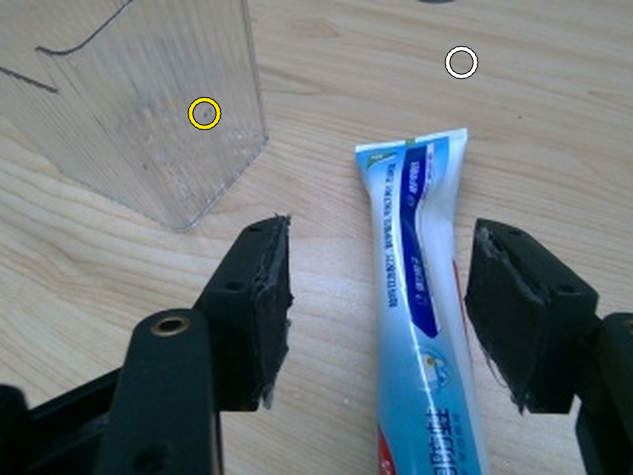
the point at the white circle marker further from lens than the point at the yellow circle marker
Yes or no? Yes
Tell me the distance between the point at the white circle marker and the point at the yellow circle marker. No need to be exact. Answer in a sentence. The estimated distance from the point at the yellow circle marker to the point at the white circle marker is 18 cm.
